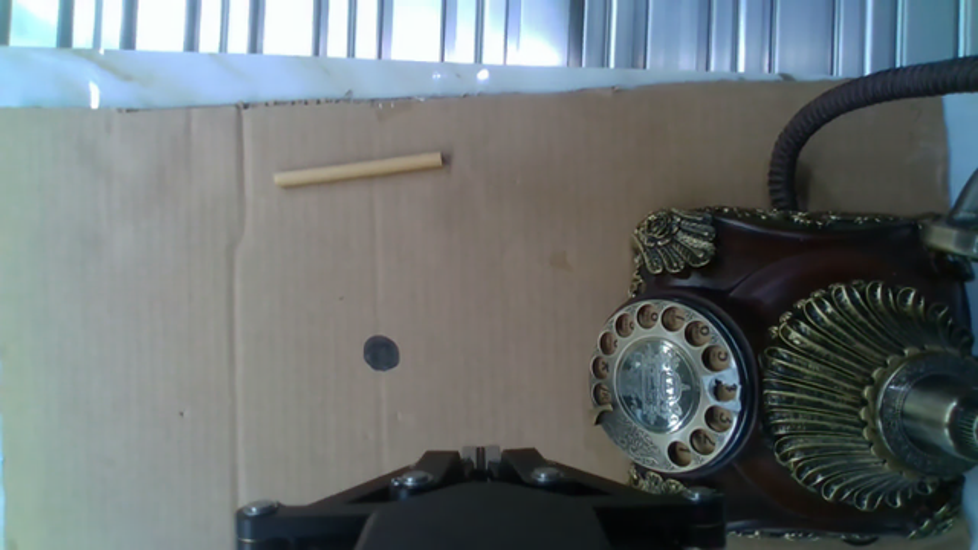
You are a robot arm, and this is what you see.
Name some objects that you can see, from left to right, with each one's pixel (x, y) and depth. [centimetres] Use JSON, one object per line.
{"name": "cardboard sheet", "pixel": [205, 313], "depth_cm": 41.9}
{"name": "wooden stick", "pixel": [428, 161], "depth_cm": 41.8}
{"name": "vintage rotary telephone", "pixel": [816, 372], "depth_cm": 29.5}

